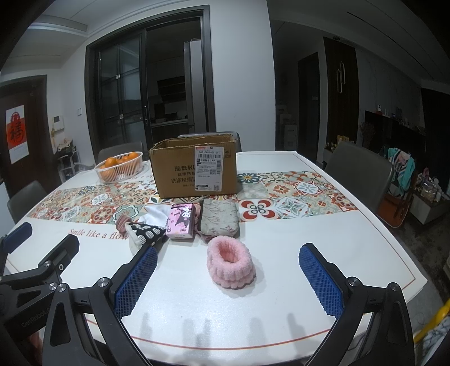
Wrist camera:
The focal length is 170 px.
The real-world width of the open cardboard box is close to 230 mm.
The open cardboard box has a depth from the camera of 450 mm.
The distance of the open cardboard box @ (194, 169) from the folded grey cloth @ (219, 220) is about 174 mm.
